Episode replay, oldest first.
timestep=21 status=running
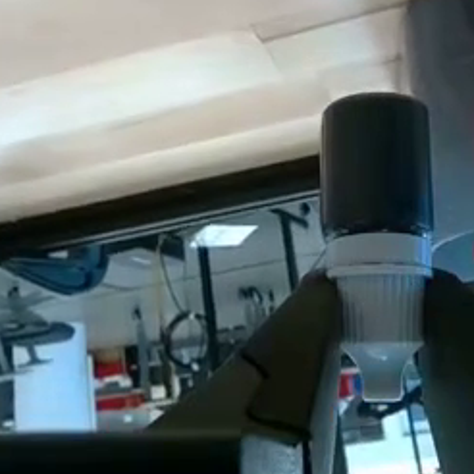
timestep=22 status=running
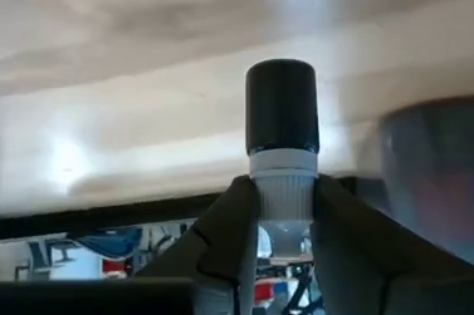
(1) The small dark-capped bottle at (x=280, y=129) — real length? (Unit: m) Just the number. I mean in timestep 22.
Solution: 0.049
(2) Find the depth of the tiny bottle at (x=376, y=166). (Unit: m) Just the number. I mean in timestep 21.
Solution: 0.099
